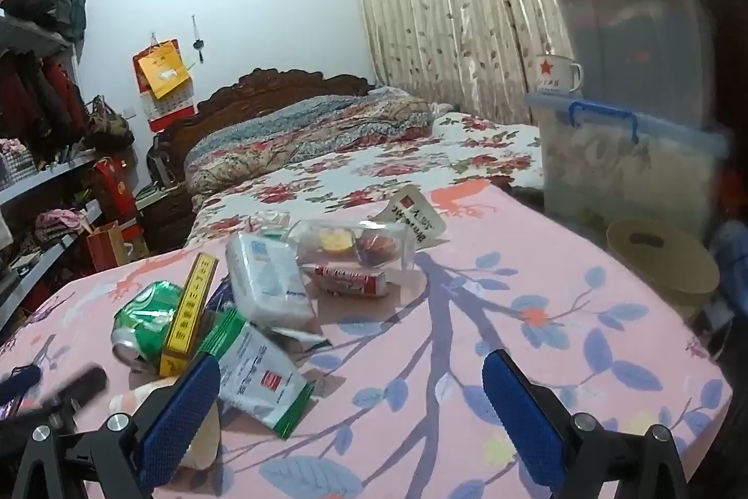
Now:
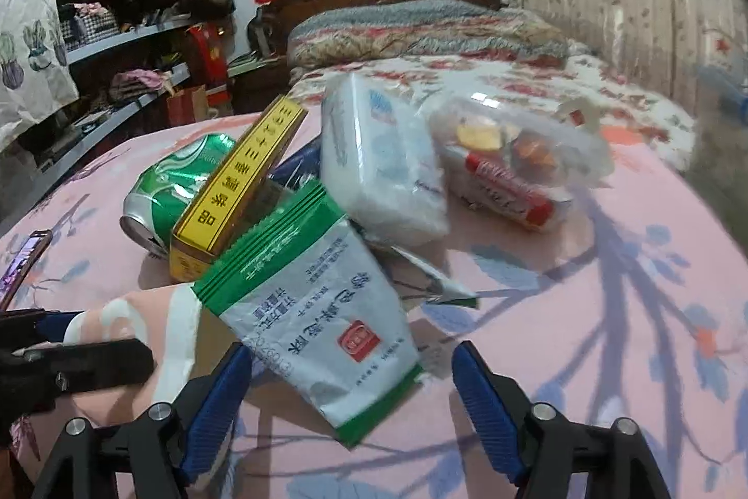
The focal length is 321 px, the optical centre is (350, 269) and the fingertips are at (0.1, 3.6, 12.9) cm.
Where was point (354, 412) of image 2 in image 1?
[279, 417]
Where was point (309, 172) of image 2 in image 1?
[228, 300]
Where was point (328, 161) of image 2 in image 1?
[236, 292]
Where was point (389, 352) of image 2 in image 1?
[287, 381]
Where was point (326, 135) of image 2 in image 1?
[231, 275]
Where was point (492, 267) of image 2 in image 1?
[350, 327]
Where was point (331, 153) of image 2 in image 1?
[237, 287]
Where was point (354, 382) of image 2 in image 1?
[275, 402]
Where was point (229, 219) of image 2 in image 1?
[191, 334]
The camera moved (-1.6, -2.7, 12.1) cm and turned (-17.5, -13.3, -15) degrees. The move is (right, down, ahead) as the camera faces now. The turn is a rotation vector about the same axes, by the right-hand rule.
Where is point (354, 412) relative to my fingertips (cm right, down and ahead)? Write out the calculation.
Same point in image 1: (279, 417)
Lens distortion: too large to triangulate
Estimated depth ≈ 11.5 cm
Right of the camera ≈ 0.1 cm
Down from the camera ≈ 5.5 cm
Offset = (right, down, depth) − fingertips = (0.1, 5.5, 11.5) − (0.1, 3.6, 12.9) = (0.0, 1.9, -1.4) cm
Between the fingers? maybe
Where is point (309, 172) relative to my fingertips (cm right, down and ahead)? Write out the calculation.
Same point in image 1: (228, 300)
Lens distortion: small
With the camera's turn undone = (228, 300) rotated by (17.5, 13.3, 15) degrees = (314, 180)
Disparity in y = 180 − 172 = 8 px, too small to triangulate
Estimated depth ≈ 16.3 cm
Right of the camera ≈ -2.2 cm
Down from the camera ≈ -5.1 cm
Offset = (right, down, depth) − fingertips = (-2.2, -5.1, 16.3) − (0.1, 3.6, 12.9) = (-2.3, -8.7, 3.4) cm
Between the fingers? no
